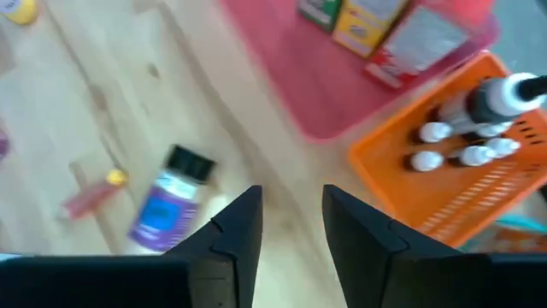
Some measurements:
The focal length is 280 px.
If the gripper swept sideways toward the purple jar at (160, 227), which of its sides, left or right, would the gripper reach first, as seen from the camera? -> Right.
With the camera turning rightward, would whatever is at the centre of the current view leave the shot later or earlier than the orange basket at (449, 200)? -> Earlier.
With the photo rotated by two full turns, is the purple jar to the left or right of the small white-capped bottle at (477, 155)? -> Left.
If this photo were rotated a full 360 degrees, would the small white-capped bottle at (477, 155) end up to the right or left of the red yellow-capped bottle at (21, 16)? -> Right.
